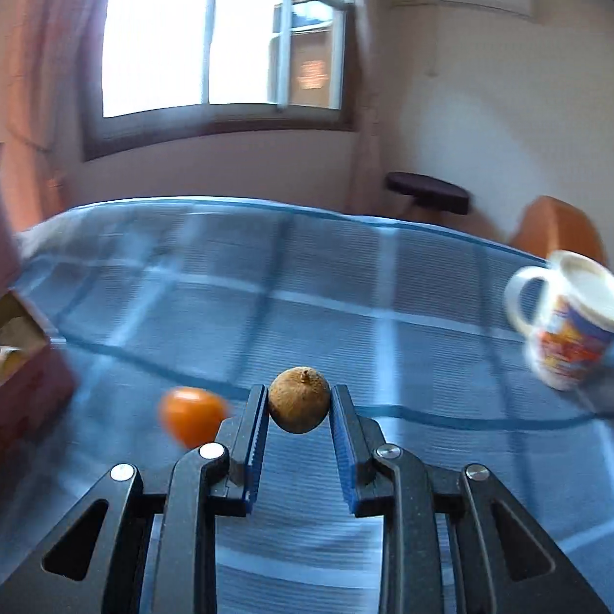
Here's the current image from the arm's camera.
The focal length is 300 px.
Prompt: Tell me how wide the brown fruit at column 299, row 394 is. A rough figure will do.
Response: about 2 cm

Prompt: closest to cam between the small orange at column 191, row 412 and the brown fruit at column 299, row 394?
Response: the brown fruit

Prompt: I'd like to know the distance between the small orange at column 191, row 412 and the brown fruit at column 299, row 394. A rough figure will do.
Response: about 7 cm

